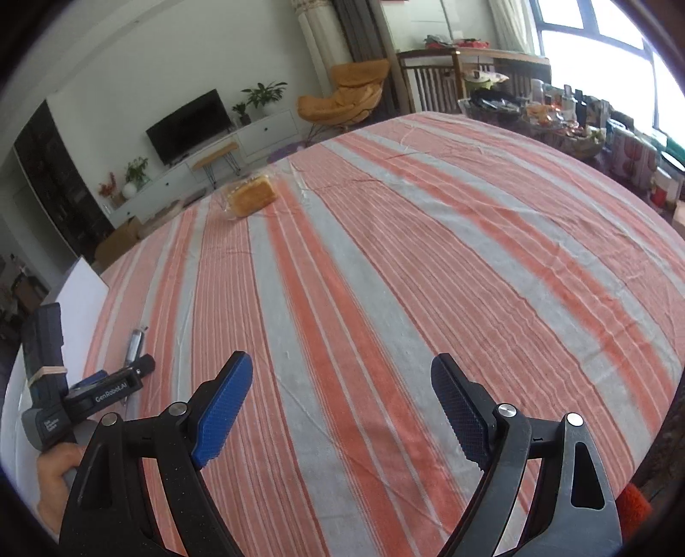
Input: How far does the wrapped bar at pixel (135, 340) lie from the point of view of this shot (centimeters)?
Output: 24.4 centimeters
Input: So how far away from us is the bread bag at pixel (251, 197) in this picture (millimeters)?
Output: 361 millimeters
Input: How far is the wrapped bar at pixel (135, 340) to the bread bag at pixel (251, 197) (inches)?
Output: 10.1 inches
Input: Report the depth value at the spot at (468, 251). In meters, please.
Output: 0.211 meters
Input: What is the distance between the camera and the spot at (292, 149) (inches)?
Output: 89.5 inches
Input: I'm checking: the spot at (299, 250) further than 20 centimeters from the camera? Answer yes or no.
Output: Yes
